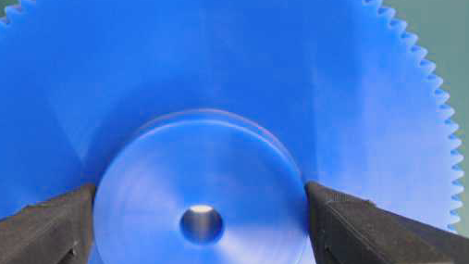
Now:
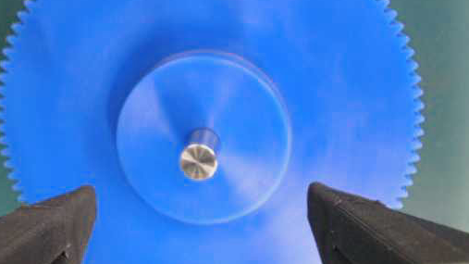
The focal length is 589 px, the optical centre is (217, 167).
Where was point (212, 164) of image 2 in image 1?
moved
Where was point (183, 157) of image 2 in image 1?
moved
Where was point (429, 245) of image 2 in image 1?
on the gripper
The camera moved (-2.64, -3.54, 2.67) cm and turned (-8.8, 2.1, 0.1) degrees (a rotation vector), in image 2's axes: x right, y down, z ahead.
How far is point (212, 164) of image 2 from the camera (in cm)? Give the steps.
Same point in image 1: it moved, so can't triangulate
Depth by eye: about 20.6 cm
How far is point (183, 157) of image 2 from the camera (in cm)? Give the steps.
Same point in image 1: it moved, so can't triangulate
Depth by eye: about 20.7 cm
